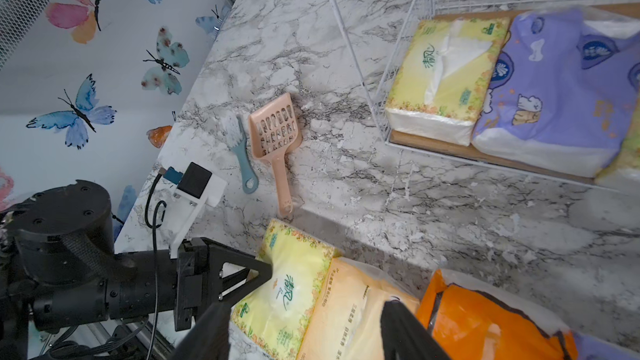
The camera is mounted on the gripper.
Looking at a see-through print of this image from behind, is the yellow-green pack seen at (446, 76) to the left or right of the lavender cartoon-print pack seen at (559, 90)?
right

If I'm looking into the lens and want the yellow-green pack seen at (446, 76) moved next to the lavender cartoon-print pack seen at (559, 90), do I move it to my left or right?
left

